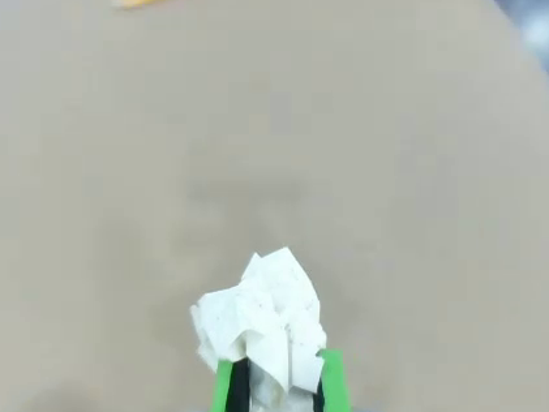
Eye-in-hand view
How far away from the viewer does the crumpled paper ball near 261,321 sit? 14 centimetres.
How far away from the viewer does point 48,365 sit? 33 centimetres.
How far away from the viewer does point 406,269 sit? 36 centimetres.
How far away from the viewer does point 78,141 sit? 34 centimetres.
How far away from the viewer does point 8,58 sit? 34 centimetres.
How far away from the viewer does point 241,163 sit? 35 centimetres.
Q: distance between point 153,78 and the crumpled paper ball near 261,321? 26 centimetres.
